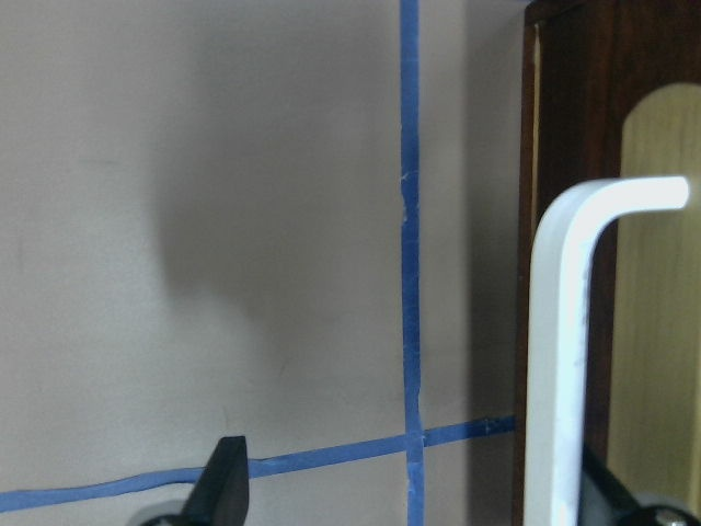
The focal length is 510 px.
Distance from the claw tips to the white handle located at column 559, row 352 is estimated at 2.3 in.
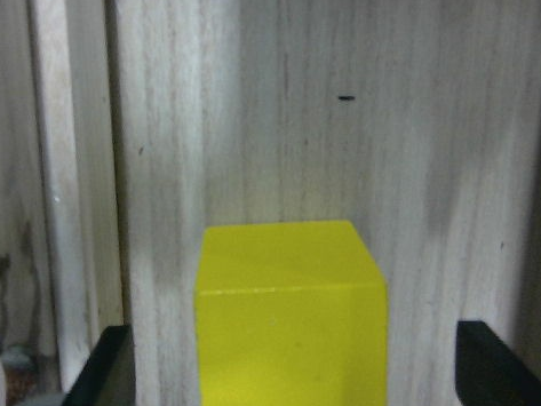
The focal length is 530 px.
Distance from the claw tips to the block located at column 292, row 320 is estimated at 1.2 in.
